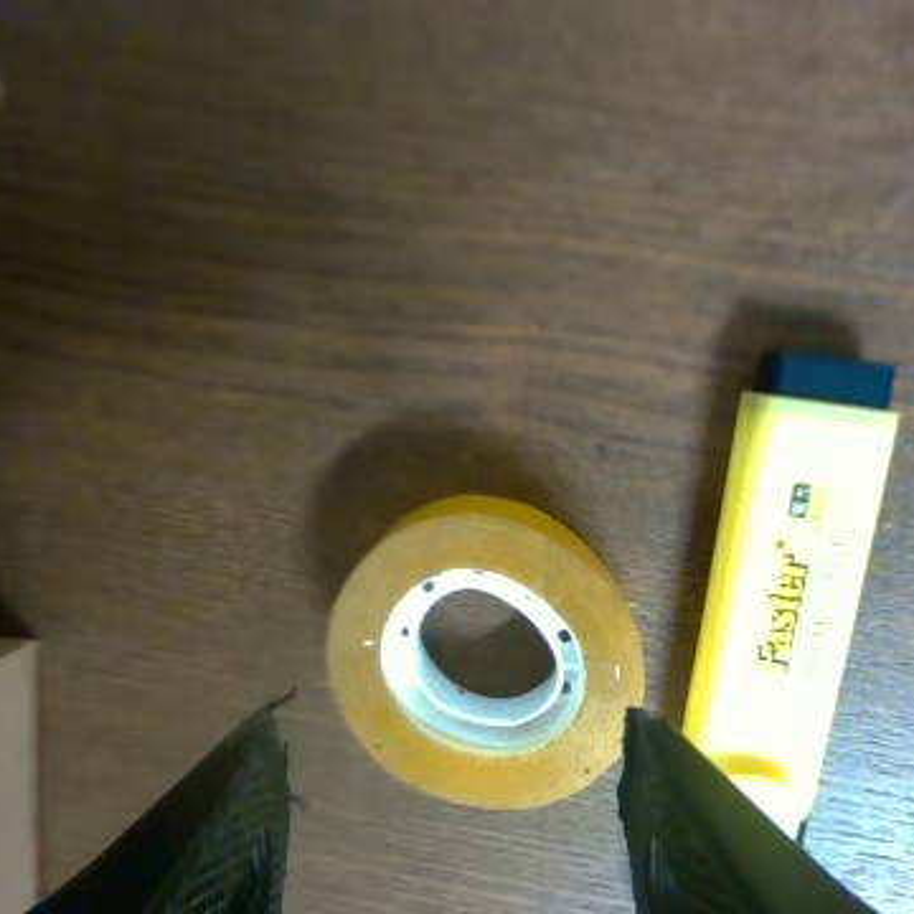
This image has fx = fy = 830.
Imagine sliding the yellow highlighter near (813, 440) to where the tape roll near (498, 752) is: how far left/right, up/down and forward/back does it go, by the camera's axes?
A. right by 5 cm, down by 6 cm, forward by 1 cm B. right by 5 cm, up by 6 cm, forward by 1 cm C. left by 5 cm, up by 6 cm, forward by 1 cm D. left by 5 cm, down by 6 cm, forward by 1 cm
D.
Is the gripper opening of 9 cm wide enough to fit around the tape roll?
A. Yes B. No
A.
